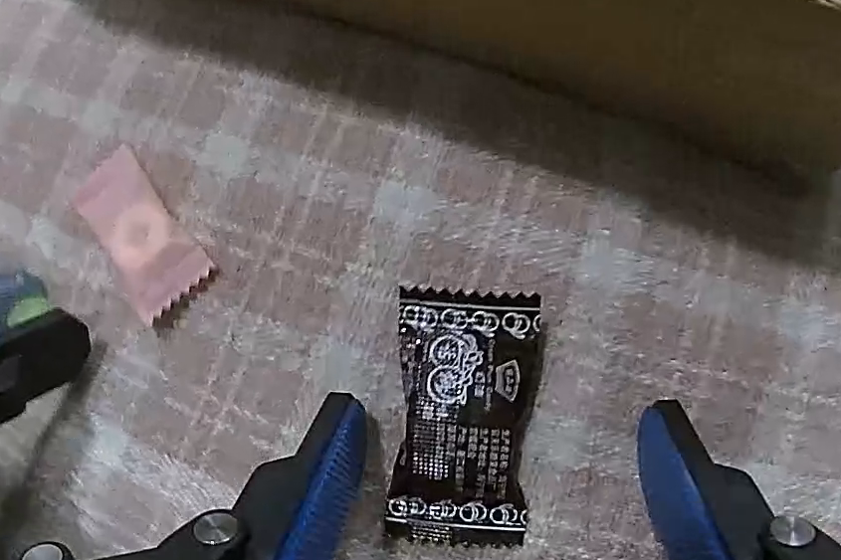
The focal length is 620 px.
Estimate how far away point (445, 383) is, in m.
0.117
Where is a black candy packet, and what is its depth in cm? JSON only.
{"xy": [464, 412], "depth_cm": 11.5}
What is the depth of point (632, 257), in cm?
13.3
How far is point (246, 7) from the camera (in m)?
0.155
